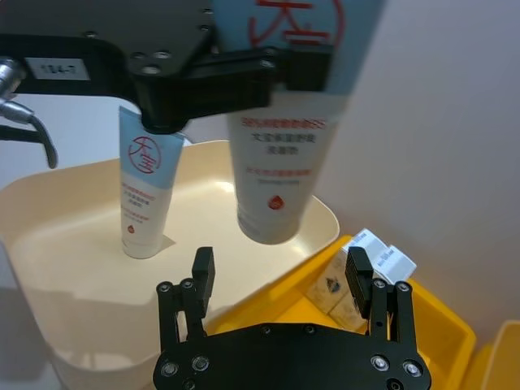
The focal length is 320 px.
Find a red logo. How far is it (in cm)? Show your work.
Pixel: (143, 150)
Opposite edges: (132, 142), (158, 168)
Apparent size = sqrt((158 - 132)^2 + (168 - 142)^2) = 37 px
Actual size ≈ 3.7 cm
Distance = focal length * actual size / apparent size = 320 * 3.7 / 37 = 32.0 cm
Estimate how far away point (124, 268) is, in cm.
37.5
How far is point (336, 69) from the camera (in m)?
0.150
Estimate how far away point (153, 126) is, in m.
0.135
